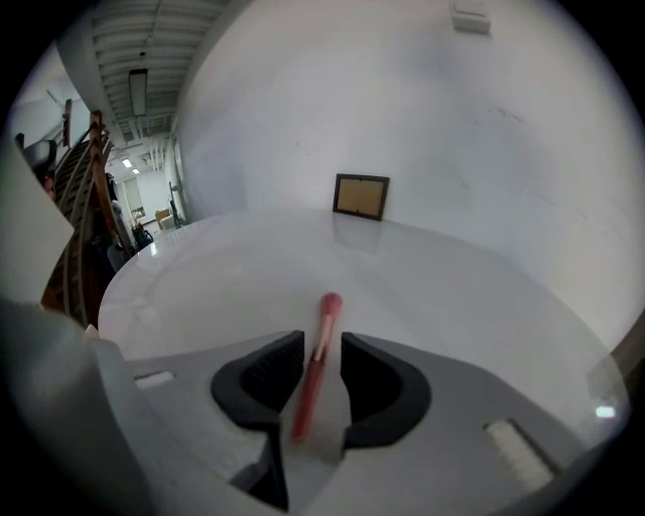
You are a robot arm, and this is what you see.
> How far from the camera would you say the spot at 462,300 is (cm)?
15.4
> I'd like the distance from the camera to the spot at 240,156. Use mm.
720
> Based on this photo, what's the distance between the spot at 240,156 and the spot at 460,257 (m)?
1.071
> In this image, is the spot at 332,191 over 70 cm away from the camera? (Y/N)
N
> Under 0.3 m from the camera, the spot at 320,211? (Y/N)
N
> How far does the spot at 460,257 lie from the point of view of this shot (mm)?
245
